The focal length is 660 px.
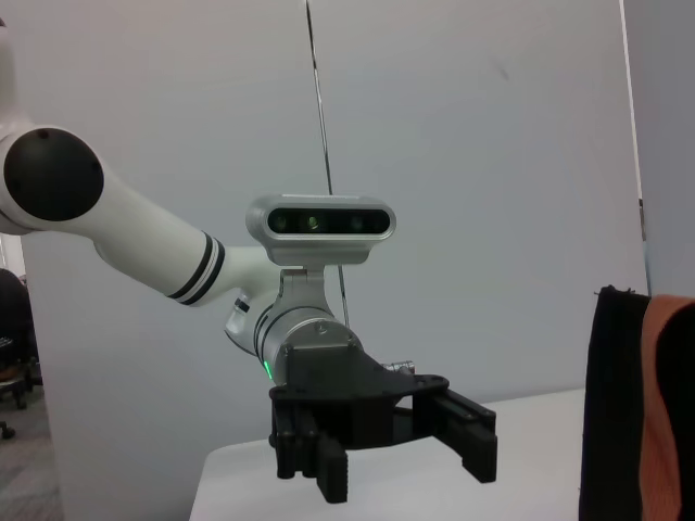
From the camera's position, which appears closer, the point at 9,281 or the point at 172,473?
the point at 172,473

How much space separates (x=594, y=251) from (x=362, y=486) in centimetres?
46.8

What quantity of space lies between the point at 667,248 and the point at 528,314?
19.4 centimetres

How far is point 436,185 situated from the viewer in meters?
0.865

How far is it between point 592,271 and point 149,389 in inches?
23.75

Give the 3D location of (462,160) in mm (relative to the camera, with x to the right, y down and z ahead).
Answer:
(141, -134, 867)

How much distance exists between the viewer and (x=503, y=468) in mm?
642

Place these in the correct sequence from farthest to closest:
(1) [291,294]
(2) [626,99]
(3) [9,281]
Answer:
1. (3) [9,281]
2. (2) [626,99]
3. (1) [291,294]

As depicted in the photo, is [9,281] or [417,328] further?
[9,281]

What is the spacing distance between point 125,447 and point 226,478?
207 millimetres

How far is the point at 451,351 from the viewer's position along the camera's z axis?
2.887 ft

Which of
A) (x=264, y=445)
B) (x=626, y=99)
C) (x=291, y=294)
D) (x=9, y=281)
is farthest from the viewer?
(x=9, y=281)

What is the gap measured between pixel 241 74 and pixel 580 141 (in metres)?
0.452

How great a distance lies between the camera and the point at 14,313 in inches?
151.47

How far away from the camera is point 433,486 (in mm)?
617

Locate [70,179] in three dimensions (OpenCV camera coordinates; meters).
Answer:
(-0.182, -0.053, 0.423)

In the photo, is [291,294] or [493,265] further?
[493,265]

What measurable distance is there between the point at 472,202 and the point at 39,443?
9.294 ft

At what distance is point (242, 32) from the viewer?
0.826 metres

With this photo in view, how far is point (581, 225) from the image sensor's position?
89.0 cm

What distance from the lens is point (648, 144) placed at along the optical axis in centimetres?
86.8

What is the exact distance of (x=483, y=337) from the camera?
34.77 inches

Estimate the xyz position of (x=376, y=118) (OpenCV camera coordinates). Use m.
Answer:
(0.028, -0.186, 0.851)
